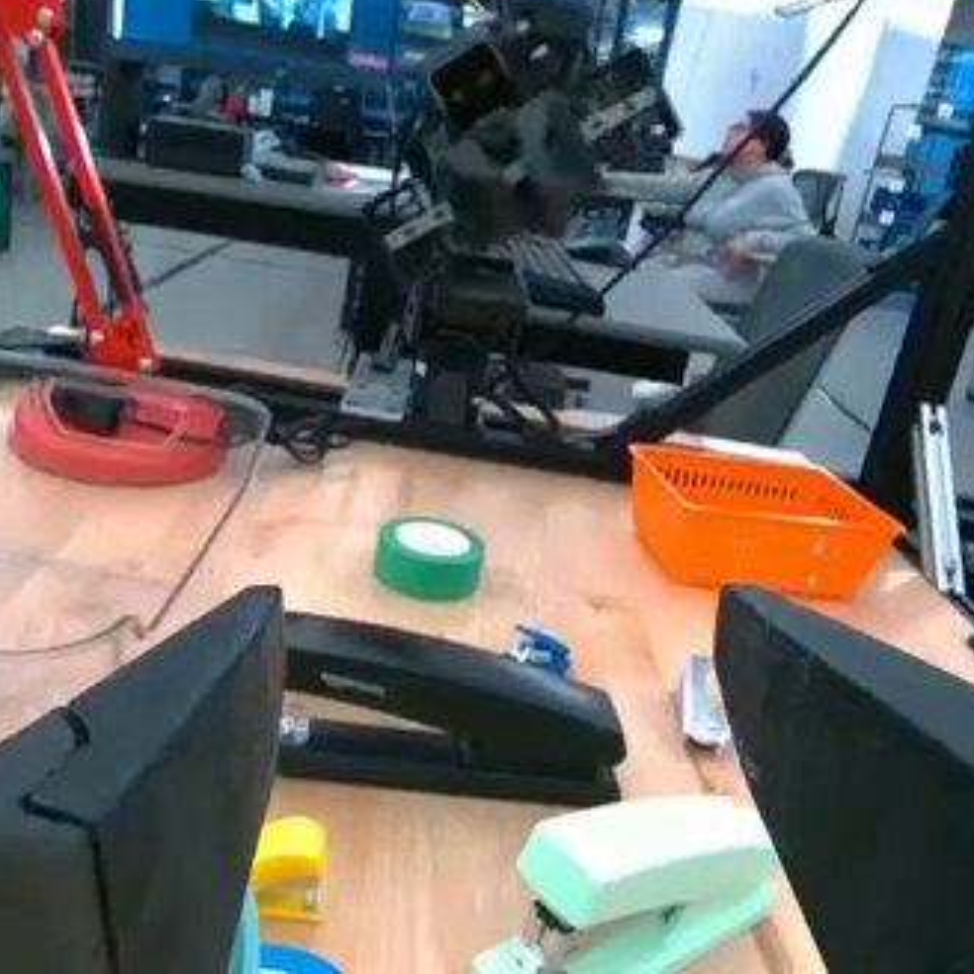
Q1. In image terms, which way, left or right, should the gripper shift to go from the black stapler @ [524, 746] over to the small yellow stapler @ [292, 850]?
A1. left

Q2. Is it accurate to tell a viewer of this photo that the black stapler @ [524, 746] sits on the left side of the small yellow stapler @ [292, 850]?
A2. no

